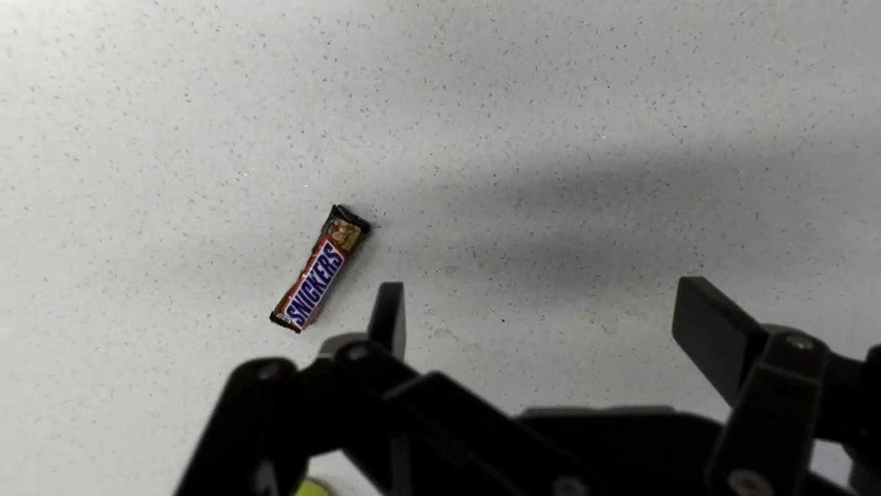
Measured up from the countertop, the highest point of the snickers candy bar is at 2.2 cm.
